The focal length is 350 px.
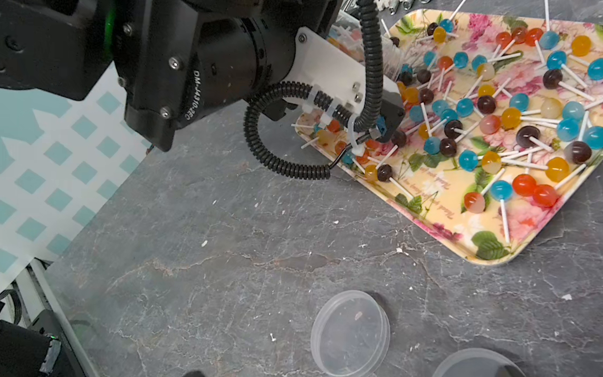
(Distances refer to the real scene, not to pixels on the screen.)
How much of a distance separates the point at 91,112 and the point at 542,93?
73.7 cm

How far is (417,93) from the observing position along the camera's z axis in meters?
0.34

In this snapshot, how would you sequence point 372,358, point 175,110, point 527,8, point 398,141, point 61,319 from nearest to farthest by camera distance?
point 175,110 < point 372,358 < point 398,141 < point 527,8 < point 61,319

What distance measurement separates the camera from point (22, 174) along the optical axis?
667 millimetres

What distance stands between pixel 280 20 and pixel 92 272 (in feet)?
1.48

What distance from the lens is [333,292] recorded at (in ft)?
0.91

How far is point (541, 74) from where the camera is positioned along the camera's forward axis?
0.906 feet

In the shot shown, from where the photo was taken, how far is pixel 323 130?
0.41 m

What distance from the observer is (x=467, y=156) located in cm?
25.3

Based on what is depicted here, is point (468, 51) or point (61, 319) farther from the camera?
point (61, 319)

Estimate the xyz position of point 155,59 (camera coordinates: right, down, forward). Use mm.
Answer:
(-68, -57, 182)

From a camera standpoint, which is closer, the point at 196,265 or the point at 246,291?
the point at 246,291

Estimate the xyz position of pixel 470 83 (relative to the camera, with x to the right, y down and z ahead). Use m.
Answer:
(0.159, -0.092, 0.316)

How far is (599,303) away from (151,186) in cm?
58.8

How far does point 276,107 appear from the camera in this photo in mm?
294

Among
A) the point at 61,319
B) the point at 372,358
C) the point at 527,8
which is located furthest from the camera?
the point at 61,319

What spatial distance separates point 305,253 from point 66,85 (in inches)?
8.07

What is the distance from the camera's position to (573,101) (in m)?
0.23

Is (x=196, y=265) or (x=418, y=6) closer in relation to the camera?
(x=196, y=265)

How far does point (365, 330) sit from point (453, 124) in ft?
0.56

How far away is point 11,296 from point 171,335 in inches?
17.18

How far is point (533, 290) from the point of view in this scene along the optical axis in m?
0.19

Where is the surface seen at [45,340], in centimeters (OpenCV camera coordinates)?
(-27.9, 15.8, 42.9)
